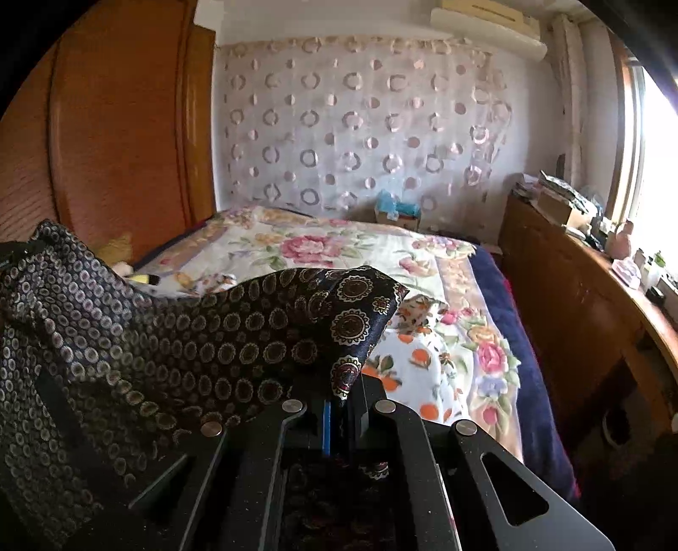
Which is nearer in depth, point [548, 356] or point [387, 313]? Point [387, 313].
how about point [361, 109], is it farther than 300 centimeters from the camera No.
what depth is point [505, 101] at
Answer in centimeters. 120.0 centimeters.
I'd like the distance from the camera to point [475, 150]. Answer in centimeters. 147.5 centimeters.
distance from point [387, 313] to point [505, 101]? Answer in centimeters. 206.3 centimeters.
